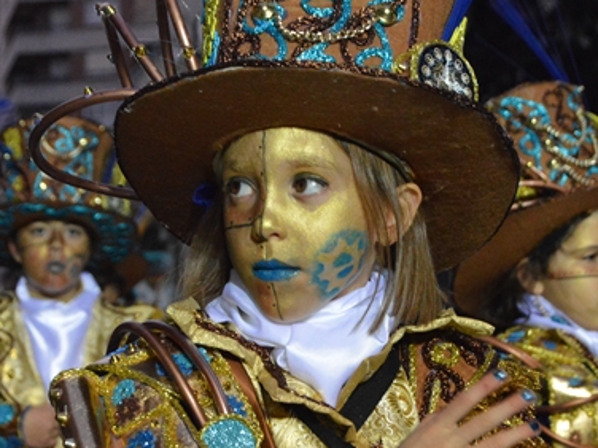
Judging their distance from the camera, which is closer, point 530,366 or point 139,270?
point 530,366

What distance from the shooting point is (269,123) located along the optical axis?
2.90m

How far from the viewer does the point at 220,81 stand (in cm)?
277

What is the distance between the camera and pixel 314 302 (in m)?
2.89

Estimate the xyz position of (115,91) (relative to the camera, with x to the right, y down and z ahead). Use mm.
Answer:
(-424, -306, 3085)

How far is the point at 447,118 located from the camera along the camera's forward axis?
9.42ft

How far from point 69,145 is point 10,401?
1.68 metres

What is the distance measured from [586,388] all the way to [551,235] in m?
0.82

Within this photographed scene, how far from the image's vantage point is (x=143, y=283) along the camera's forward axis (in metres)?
12.9

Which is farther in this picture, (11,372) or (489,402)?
(11,372)

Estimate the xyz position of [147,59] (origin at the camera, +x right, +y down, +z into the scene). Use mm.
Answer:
(-363, -393, 3201)

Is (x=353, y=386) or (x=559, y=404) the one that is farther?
(x=559, y=404)

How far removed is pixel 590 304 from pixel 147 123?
2479 mm

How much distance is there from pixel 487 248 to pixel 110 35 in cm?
218

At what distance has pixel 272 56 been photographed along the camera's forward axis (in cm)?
287

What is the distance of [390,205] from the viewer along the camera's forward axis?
9.94ft

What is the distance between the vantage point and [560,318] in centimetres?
493

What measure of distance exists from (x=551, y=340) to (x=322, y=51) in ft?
7.32

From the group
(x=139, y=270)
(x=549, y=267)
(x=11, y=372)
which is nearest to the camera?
(x=549, y=267)

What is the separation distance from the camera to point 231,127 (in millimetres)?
2940

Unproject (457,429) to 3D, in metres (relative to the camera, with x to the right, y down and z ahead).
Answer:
(0.30, 0.39, 2.56)

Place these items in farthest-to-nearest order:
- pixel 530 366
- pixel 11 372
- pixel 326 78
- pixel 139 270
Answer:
pixel 139 270, pixel 11 372, pixel 530 366, pixel 326 78

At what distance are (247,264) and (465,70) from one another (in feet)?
2.12
